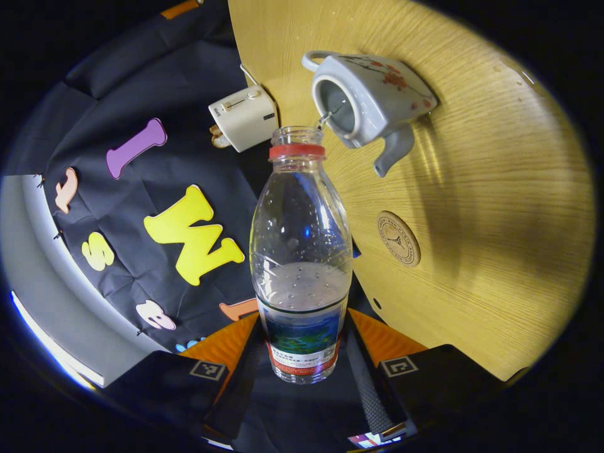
nearer to lens (the surface at x=160, y=131 / the surface at x=365, y=336): surface at x=365, y=336
measured depth of the surface at x=315, y=183 (inches): 3.8
real distance the surface at x=262, y=253 to the surface at x=365, y=336 (inches): 3.1
the surface at x=287, y=195 depth value (inches): 3.7
estimated depth of the surface at x=262, y=253 (inches): 3.8
the surface at x=189, y=180 depth estimate (inches): 23.8
